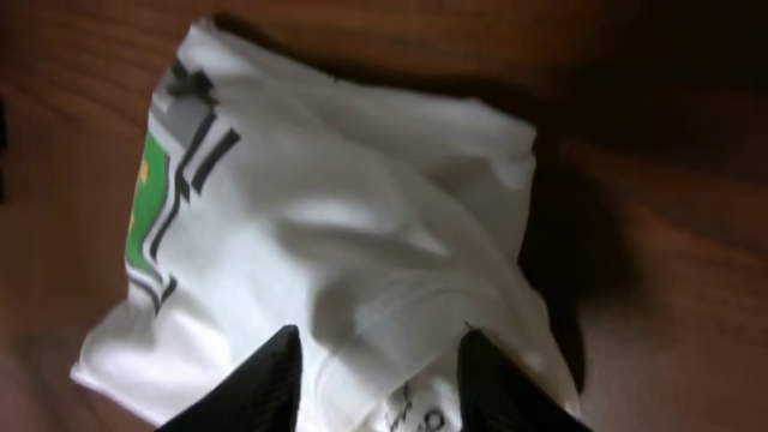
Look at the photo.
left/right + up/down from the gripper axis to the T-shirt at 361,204 left: 0.6 cm, up: 2.6 cm
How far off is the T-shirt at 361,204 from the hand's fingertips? 4.3 cm
